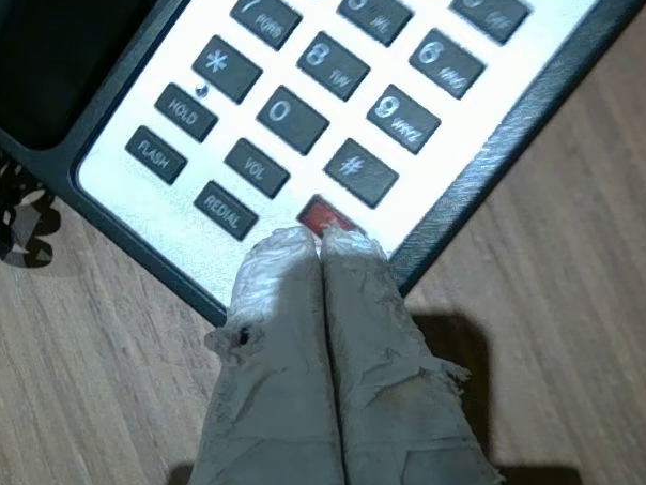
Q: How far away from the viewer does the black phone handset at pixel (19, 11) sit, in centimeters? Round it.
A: ~14 cm
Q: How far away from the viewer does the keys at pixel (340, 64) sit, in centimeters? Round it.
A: ~16 cm
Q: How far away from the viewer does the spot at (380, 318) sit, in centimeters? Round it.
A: ~10 cm
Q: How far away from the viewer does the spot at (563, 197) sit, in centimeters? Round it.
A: ~20 cm
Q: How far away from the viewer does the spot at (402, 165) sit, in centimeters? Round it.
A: ~16 cm
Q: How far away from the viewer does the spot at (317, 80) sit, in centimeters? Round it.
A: ~16 cm
